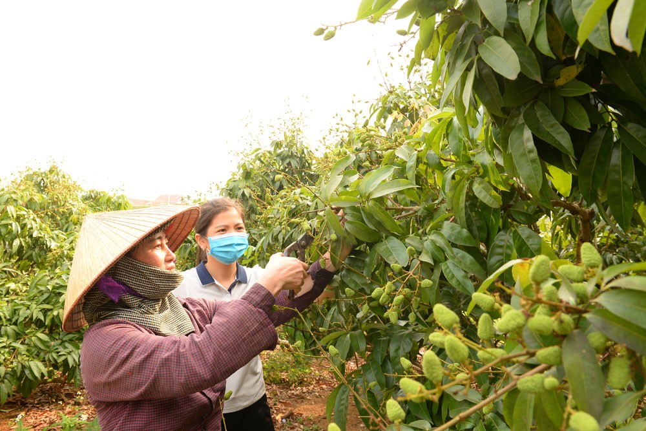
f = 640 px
Between the white polo shirt at (214, 290) and the spot at pixel (213, 360), the greater distance from the camera belongs to the white polo shirt at (214, 290).
The depth of the pruning shears at (299, 252) is 1.65 meters.
When the blue surgical face mask at (228, 247) and the green leaf at (621, 185) are compared by camera distance, the farther is the blue surgical face mask.
In camera coordinates, the spot at pixel (629, 67) has a depth of 1.04 meters.
In camera coordinates, the conical straw hat at (115, 245) has a depth of 1.54 meters.
